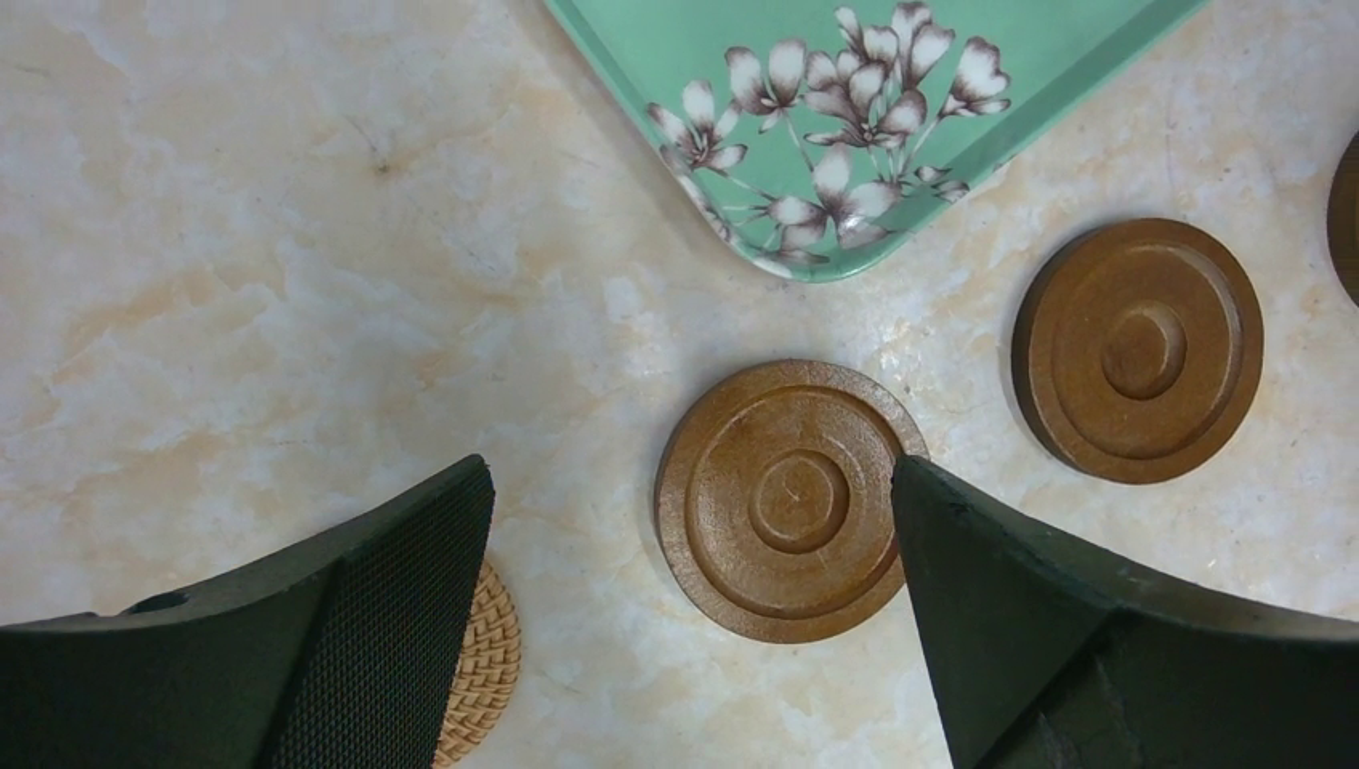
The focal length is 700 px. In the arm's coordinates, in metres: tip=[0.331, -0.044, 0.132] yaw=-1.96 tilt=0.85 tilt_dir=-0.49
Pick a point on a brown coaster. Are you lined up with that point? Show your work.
Brown coaster: at (789, 502)
Where the gripper would land if lowered vertically: (653, 429)
Error right in the picture ≈ 0.053 m
Error up in the picture ≈ -0.028 m
Picture right, in the arm's axes = (cos(yaw), sin(yaw)) = (cos(-1.96), sin(-1.96)) = (-0.379, -0.925)
Picture up, in the arm's axes = (-sin(yaw), cos(yaw)) = (0.925, -0.379)
Move = error right × picture right + error up × picture up = 0.053 × (-0.379, -0.925) + (-0.028) × (0.925, -0.379) = (-0.046, -0.038) m
Goal = tip + move = (0.331, -0.044) + (-0.046, -0.038) = (0.285, -0.082) m
Distance to move = √((-0.046)² + (-0.038)²) = 0.060 m
Lined up (within 0.02 m)? 0.060 ≥ 0.02, so no
